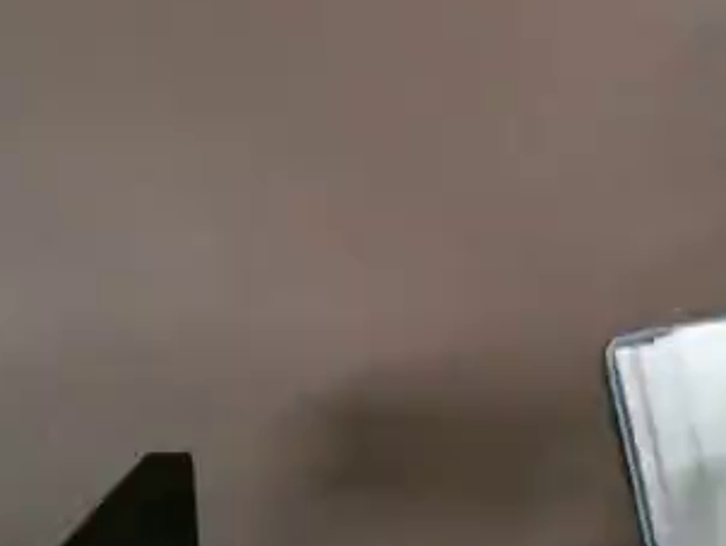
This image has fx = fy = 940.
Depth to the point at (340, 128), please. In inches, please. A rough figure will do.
7

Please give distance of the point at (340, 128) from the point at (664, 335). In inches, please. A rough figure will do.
3

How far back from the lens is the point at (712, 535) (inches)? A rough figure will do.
6

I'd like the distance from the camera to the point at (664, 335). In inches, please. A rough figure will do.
6

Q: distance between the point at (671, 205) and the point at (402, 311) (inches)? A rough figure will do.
2

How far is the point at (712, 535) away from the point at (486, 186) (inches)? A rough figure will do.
3

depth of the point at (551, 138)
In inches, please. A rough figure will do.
7

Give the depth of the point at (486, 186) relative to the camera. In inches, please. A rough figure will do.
7

